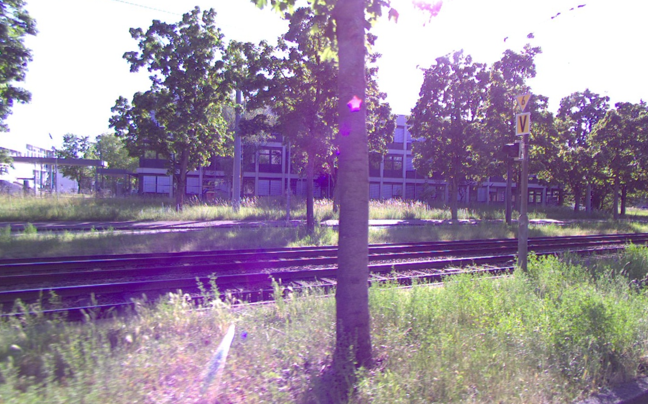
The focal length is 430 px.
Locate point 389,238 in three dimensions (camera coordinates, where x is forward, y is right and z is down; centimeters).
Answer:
(1620, 241, 132)

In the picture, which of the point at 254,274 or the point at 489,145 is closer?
the point at 254,274

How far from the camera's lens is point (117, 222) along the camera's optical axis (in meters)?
20.8

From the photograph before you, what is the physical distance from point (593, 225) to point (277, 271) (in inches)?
928

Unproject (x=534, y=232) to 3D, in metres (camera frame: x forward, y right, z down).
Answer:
(21.10, 10.00, 1.39)

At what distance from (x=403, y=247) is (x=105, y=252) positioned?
922 cm

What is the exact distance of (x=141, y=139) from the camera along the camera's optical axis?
82.0ft

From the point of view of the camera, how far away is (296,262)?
1043 cm

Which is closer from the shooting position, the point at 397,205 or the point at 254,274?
the point at 254,274

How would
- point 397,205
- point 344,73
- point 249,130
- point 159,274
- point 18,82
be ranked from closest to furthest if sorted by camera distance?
point 344,73
point 159,274
point 18,82
point 249,130
point 397,205

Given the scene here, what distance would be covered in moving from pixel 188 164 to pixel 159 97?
4.66 meters

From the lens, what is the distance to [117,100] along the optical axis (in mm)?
25918

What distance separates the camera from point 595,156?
2734cm

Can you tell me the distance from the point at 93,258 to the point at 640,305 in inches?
405

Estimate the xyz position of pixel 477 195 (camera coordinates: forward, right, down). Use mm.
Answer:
(65921, 22976, -1007)

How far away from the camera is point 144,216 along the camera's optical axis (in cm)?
2399

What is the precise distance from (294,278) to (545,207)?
180 ft

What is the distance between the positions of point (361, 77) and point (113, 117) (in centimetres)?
2663

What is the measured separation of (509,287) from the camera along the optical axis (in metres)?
6.42

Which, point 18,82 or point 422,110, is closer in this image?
point 18,82

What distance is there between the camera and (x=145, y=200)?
34.7 metres

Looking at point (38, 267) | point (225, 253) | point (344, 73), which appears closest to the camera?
point (344, 73)

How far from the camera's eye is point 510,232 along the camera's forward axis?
20188mm
